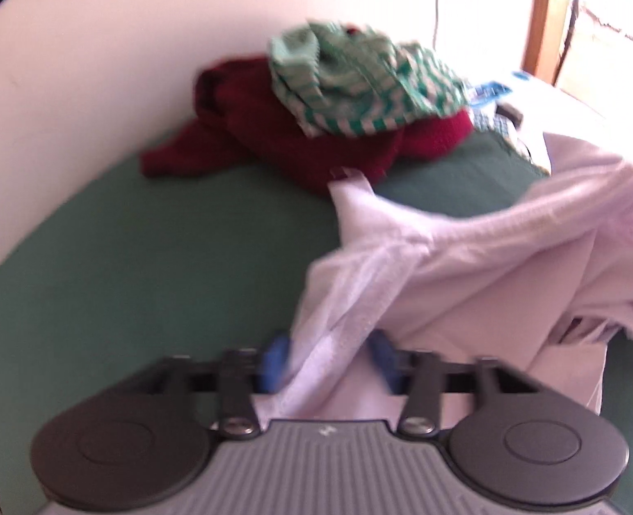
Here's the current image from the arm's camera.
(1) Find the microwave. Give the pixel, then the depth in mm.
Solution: There isn't a microwave in this view.
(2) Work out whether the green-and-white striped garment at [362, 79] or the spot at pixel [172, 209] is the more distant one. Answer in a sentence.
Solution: When the green-and-white striped garment at [362, 79] and the spot at pixel [172, 209] are compared by camera distance, the farther is the spot at pixel [172, 209].
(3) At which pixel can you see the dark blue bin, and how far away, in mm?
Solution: The camera can't see the dark blue bin from here.
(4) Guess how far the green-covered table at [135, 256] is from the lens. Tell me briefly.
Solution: The green-covered table at [135, 256] sits 304 mm from the camera.
